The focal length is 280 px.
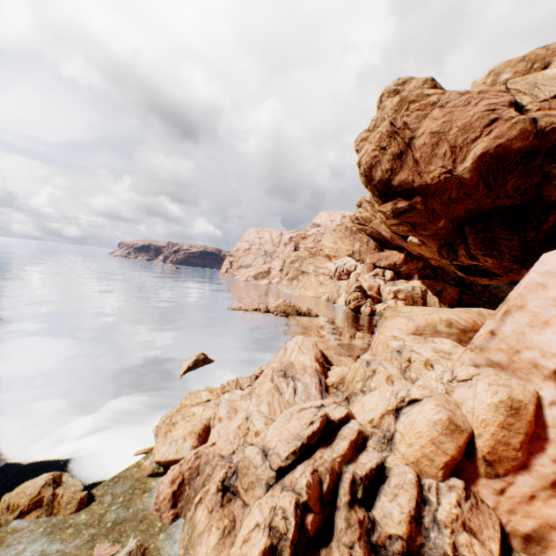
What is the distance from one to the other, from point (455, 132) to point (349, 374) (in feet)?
105

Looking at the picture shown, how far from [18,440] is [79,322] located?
71.0ft

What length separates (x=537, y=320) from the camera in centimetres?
720

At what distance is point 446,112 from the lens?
3184 centimetres

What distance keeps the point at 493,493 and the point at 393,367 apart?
3.71 meters

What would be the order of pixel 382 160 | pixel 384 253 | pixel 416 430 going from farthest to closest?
pixel 384 253 → pixel 382 160 → pixel 416 430

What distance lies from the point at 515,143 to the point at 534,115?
3227 mm

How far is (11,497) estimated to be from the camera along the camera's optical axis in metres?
9.19

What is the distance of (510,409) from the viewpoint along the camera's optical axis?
6515mm

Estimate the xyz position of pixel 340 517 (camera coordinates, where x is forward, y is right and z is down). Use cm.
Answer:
(617, 136, 528)

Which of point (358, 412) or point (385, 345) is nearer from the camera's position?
point (358, 412)

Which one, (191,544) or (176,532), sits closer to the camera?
(191,544)

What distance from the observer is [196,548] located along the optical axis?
22.8 feet

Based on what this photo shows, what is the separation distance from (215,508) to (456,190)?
119 ft

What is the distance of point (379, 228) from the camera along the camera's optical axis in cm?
7723

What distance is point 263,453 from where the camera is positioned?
7.40 m

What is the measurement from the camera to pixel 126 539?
26.2 ft

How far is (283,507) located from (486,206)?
3959cm

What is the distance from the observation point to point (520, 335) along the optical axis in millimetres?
7267

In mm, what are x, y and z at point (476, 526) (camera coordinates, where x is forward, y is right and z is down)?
(6196, 4367, 5484)

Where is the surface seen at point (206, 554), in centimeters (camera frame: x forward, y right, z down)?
(666, -171, 659)

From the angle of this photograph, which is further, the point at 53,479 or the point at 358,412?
the point at 53,479

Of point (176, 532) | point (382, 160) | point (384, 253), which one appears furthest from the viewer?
point (384, 253)
